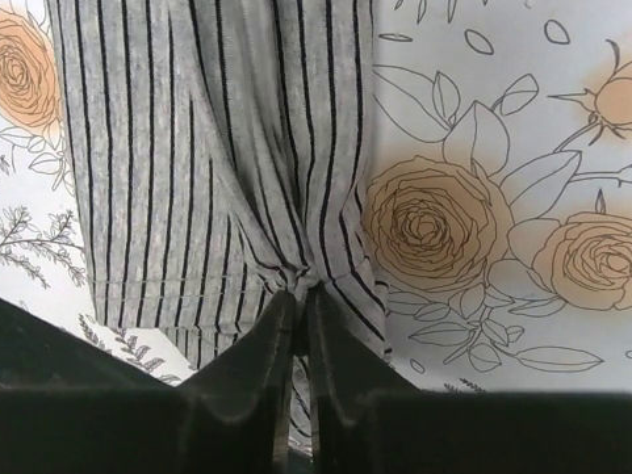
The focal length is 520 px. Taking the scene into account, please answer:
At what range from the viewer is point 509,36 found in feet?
0.363

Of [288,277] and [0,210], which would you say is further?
[0,210]

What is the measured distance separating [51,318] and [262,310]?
150 mm

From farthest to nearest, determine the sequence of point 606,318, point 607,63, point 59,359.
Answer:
point 59,359
point 606,318
point 607,63

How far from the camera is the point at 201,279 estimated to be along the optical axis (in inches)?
6.47

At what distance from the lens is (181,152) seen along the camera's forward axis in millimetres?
147

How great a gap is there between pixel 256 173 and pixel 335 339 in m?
0.053

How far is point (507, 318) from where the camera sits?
5.47 inches

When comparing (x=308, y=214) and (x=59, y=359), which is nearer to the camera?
(x=308, y=214)

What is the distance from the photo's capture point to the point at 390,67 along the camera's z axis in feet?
0.405

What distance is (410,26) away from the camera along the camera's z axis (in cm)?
11.8

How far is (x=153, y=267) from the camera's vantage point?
0.169 metres

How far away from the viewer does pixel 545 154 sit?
0.118m

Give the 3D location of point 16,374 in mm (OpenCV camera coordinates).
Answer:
(-159, 73, 269)

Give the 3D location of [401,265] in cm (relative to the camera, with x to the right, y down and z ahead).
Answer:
(2.4, 0.8, 14.5)

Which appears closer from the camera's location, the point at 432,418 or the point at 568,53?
the point at 432,418

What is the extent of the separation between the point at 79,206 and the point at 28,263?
0.068m

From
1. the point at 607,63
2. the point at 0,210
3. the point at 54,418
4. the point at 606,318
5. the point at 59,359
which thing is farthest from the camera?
the point at 59,359

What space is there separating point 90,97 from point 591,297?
0.147 meters

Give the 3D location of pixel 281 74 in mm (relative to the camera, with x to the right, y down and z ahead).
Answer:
(-9, -41, 129)

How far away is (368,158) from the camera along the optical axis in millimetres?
135

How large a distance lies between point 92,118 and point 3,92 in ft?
0.185

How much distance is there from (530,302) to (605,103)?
0.052 metres
